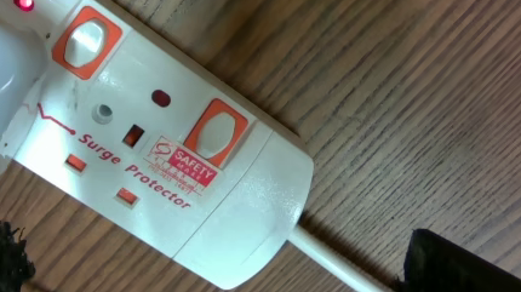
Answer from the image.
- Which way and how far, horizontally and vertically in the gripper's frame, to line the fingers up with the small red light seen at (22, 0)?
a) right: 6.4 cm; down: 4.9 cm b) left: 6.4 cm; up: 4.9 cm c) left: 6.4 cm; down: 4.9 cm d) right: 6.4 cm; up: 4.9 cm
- b
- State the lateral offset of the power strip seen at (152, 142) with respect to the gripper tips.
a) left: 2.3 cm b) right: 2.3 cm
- a
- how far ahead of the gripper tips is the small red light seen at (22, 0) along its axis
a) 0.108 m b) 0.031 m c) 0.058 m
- c
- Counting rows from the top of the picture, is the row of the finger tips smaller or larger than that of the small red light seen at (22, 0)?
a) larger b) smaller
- a
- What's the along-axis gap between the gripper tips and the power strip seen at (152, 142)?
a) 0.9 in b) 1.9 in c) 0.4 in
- b
